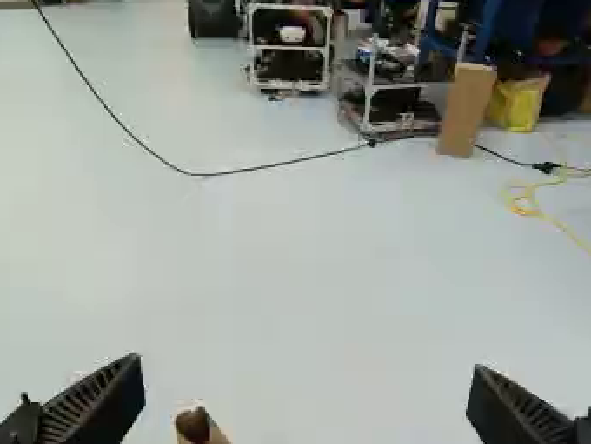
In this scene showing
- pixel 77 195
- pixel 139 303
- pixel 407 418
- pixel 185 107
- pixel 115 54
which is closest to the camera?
pixel 407 418

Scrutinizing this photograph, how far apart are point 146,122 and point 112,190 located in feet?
2.895

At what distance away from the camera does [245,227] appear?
5.836 feet

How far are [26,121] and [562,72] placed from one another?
3.402 metres

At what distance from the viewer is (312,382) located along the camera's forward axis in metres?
1.120

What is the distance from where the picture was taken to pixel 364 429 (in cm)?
99.6

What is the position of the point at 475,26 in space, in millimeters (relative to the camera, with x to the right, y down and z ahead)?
(997, -1069, 2411)

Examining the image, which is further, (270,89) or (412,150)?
(270,89)

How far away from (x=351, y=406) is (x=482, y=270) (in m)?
0.776

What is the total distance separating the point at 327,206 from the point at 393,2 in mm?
2034

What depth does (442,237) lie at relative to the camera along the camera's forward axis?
1.691 meters

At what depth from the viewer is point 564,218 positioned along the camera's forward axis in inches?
70.55

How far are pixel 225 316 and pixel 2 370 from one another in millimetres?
656

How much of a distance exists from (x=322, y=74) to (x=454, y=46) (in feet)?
3.177

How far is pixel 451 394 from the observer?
3.531 feet

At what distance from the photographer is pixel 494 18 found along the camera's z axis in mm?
2221

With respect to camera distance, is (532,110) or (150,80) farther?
(150,80)

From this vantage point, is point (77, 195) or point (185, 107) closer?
point (77, 195)

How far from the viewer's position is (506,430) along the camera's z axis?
0.138 m

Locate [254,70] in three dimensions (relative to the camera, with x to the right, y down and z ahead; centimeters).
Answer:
(-29.5, -110.1, 322.4)

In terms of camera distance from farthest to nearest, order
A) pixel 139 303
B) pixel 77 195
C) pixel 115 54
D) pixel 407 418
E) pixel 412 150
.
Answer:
pixel 115 54 → pixel 412 150 → pixel 77 195 → pixel 139 303 → pixel 407 418

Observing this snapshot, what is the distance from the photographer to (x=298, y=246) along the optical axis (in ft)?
5.443

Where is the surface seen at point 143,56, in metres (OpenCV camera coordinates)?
(-1.428, -1.542, 4.163)
